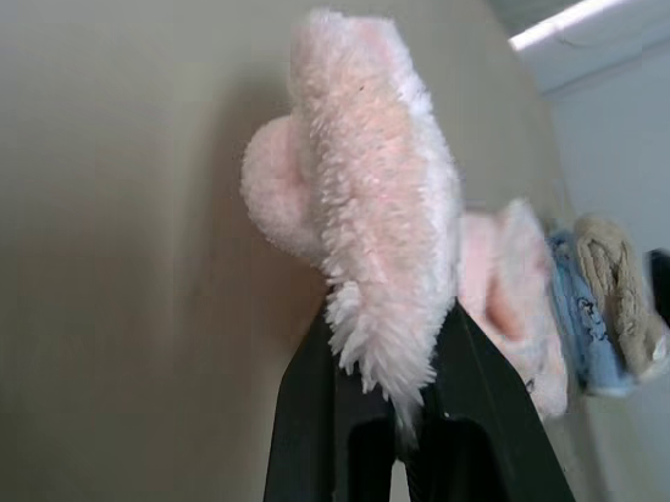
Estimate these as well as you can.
Q: At what distance from the camera does the point at x=450, y=234 appear? Report lengths in meters. Number only.
A: 0.07
Q: At what distance from the camera does the point at x=383, y=380 appear? Report lengths in meters. Number only.
A: 0.06
Q: At what distance from the camera does the point at x=155, y=208 appear? Report lengths in meters. Number only.
A: 0.13
Q: At what distance from the camera does the point at x=380, y=197 appear? Report lengths in meters. Number only.
A: 0.07
Q: At what distance from the camera does the point at x=170, y=306 appear? Report lengths in meters. Number only.
A: 0.12
Q: At what distance from the camera does the point at x=128, y=202 appear? Report lengths in meters. Number only.
A: 0.12
Q: How far is it from the point at x=155, y=208 over to the point at x=380, y=197? Report lengths in meters. Number only.
A: 0.08
